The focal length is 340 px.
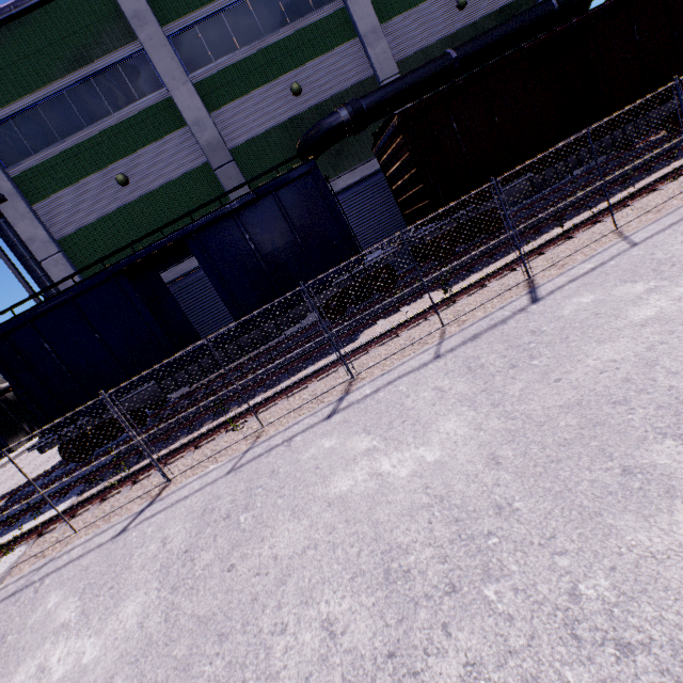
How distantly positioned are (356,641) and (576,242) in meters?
8.21

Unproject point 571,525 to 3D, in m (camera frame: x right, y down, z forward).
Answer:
(1.84, 1.47, 2.73)

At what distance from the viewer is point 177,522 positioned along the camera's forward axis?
5.32 m

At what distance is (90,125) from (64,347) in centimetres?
957

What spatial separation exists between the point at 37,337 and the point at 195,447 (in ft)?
21.7

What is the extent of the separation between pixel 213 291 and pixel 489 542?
15.0m

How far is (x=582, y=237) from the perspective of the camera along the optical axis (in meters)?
7.53

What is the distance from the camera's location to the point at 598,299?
5324 mm

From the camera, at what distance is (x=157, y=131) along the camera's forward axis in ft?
45.4

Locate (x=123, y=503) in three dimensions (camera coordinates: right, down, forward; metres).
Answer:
(-4.32, 3.20, 6.75)

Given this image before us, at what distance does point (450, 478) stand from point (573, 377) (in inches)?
81.1

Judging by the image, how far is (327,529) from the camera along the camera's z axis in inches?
157

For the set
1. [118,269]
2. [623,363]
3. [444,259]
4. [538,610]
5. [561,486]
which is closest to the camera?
[538,610]

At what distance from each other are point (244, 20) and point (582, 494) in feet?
61.6

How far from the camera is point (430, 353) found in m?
6.24

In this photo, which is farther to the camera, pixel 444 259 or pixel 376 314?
pixel 444 259

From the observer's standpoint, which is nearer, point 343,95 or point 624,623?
point 624,623

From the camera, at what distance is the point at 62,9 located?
12.7 m

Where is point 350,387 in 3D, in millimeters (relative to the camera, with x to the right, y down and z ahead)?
(175, 897, 6598)

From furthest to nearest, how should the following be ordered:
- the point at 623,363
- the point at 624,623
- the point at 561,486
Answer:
the point at 623,363 > the point at 561,486 > the point at 624,623

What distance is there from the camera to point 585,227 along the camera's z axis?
8070mm

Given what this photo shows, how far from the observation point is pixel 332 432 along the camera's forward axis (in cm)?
550

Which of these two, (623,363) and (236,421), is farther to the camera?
(236,421)
